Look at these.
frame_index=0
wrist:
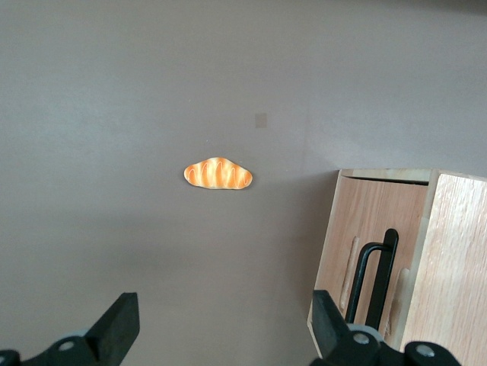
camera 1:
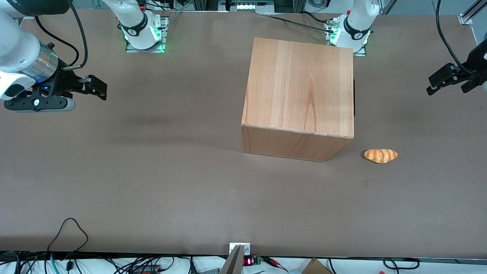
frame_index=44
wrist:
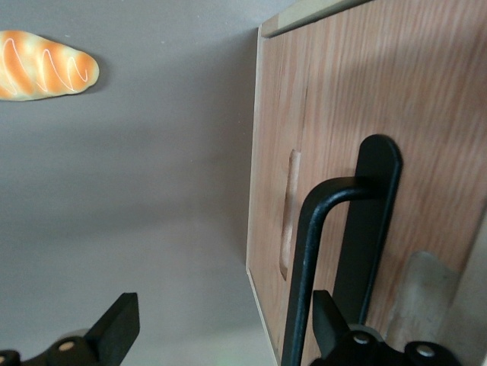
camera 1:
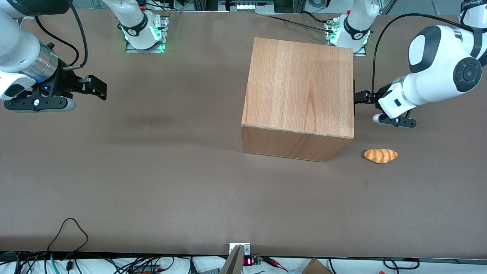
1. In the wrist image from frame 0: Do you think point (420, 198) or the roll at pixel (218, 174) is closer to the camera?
Point (420, 198).
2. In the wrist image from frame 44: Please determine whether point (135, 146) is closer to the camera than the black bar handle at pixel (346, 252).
No.
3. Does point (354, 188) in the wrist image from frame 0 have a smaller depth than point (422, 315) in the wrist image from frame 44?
No.
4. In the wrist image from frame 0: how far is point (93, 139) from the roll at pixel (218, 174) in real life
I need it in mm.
276 millimeters.
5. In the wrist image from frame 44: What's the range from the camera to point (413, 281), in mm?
118 millimeters.
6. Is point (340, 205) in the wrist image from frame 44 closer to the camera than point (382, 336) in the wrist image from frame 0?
Yes.
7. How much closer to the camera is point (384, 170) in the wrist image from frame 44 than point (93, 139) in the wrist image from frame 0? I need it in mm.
485 millimeters.
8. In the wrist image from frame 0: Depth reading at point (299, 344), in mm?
636 millimeters.
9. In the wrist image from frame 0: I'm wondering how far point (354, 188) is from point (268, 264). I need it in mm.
240 millimeters.
